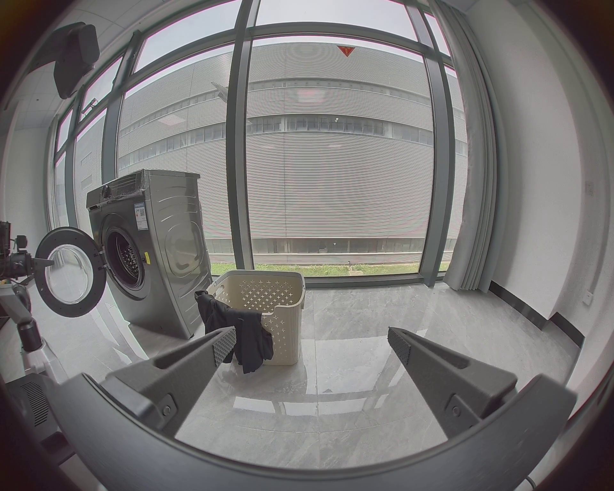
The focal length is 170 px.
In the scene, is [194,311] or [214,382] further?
[194,311]

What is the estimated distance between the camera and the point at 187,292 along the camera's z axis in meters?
0.729

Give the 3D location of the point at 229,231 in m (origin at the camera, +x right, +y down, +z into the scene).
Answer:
(-0.577, -0.098, 1.164)

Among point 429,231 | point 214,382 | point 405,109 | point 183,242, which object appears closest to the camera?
point 214,382

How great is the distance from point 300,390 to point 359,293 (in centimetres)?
80.4

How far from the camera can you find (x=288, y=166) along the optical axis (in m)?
1.040

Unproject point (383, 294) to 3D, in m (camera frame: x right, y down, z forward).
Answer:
(0.564, 0.368, 1.143)

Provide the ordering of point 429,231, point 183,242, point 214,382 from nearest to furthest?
1. point 214,382
2. point 183,242
3. point 429,231

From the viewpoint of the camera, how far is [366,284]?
1257 millimetres

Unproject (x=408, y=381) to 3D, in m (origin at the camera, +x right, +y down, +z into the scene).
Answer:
(0.418, 0.567, 0.500)

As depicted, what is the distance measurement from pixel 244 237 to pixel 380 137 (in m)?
1.176

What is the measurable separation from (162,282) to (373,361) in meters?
0.996

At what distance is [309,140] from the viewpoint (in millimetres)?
991

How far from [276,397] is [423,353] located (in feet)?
2.273

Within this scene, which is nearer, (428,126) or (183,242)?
(183,242)

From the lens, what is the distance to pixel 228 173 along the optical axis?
36.22 inches

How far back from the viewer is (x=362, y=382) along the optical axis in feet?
1.750

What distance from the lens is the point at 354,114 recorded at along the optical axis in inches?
36.60

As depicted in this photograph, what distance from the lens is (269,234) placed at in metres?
1.187

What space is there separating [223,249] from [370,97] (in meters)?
1.576

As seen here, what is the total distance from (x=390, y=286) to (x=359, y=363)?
30.72 inches

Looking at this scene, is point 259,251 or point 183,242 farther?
point 259,251

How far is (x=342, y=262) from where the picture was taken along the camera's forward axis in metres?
1.276
